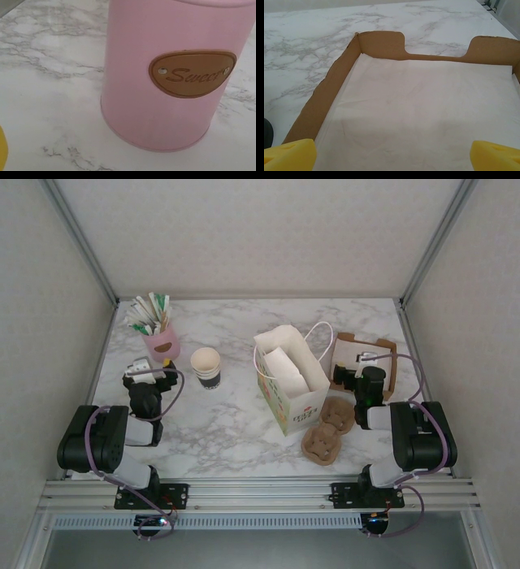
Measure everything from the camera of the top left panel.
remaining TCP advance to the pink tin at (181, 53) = 0.074 m
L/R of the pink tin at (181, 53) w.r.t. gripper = Right
